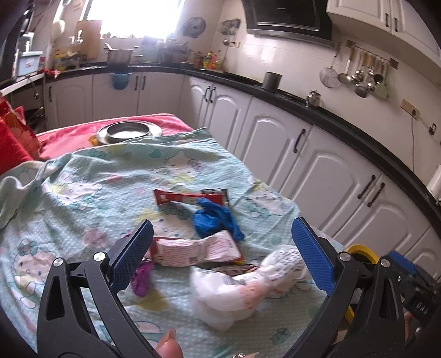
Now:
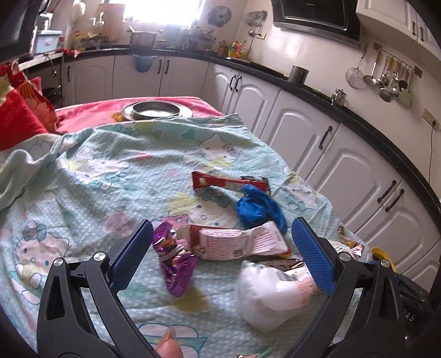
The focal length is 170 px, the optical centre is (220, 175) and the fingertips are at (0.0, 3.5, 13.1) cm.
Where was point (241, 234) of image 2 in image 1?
[194, 243]
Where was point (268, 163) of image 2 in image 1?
[232, 174]
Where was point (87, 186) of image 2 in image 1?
[68, 207]
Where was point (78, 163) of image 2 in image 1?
[60, 187]
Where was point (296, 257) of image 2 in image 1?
[254, 262]
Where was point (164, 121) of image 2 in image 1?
[132, 143]
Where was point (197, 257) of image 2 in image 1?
[155, 264]
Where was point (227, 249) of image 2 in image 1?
[182, 256]
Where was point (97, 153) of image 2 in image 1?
[75, 177]
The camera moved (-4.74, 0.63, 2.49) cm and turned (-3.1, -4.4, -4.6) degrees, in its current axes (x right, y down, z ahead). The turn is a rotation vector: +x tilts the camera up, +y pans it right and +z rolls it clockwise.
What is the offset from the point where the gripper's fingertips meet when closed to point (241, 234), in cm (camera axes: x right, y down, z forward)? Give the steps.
Match in image 1: (194, 243)
Lens distortion: too large to triangulate
Estimated depth ≈ 18.1 cm
Right of the camera ≈ 2.4 cm
Down from the camera ≈ 6.6 cm
From the fingertips = (right, down, depth) - fingertips = (2.4, 6.6, 18.1) - (0.0, 3.5, 13.1) = (2.4, 3.1, 5.0) cm
Between the fingers? no
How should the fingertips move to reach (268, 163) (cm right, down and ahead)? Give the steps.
Match in image 1: (232, 174)
Lens distortion: too large to triangulate
Estimated depth ≈ 36.4 cm
Right of the camera ≈ 10.7 cm
Down from the camera ≈ -2.5 cm
From the fingertips = (right, down, depth) - fingertips = (10.7, -2.5, 36.4) - (0.0, 3.5, 13.1) = (10.7, -6.0, 23.3) cm
Between the fingers? no
